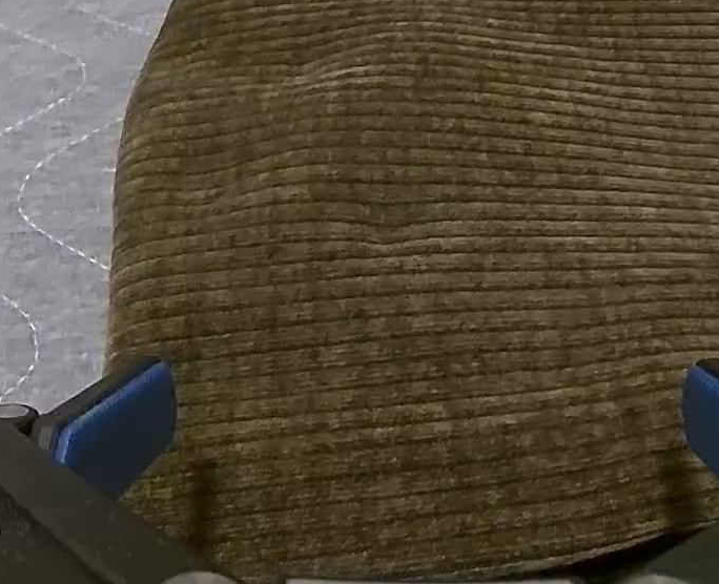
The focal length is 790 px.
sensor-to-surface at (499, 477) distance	18.6 cm
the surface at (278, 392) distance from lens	19.9 cm
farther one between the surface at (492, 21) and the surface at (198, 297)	the surface at (492, 21)
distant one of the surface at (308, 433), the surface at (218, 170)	the surface at (218, 170)
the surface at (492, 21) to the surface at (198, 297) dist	15.1 cm
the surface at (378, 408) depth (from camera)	19.5 cm
